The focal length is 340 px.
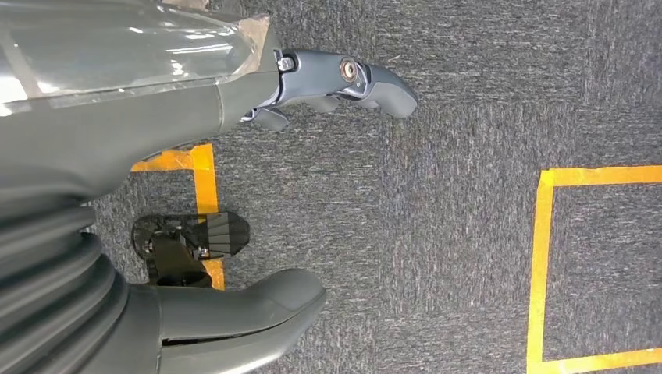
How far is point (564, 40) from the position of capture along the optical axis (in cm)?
71.3

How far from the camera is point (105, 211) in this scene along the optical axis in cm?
60.3

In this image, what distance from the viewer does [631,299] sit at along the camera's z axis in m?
0.855

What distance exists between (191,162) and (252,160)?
4.25 inches

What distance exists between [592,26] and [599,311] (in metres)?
0.682

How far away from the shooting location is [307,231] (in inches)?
25.89

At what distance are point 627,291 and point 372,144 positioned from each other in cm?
78.1

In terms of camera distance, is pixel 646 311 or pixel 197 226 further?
pixel 646 311

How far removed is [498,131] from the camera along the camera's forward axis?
71.2 centimetres

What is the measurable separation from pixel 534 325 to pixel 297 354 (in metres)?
0.576

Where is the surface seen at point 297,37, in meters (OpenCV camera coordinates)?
(-0.063, -0.277, 0.609)

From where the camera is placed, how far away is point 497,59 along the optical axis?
2.260ft

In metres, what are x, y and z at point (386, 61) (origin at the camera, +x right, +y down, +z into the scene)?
(0.104, -0.247, 0.640)

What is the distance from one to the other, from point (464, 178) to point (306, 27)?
1.437 feet

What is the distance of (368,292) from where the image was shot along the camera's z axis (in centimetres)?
69.7

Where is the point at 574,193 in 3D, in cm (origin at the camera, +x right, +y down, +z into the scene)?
(56.4, 0.8, 77.4)

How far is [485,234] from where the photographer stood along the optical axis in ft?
2.425

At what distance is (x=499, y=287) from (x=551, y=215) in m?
0.206

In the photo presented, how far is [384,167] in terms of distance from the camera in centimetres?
67.2
